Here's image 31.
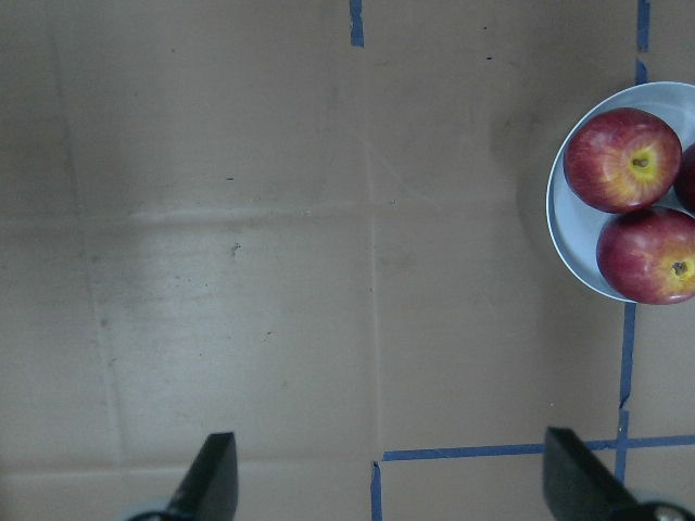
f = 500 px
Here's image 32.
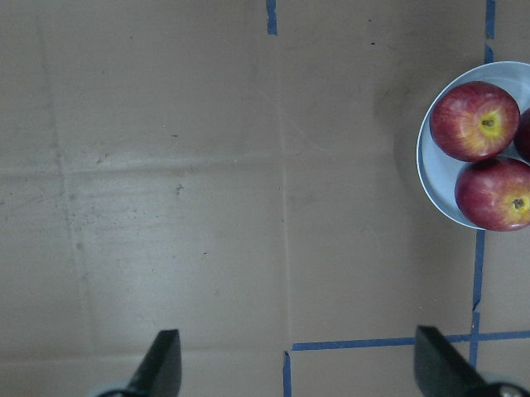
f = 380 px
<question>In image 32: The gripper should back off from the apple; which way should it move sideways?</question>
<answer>Left</answer>
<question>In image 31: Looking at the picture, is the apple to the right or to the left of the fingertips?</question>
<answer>Right</answer>
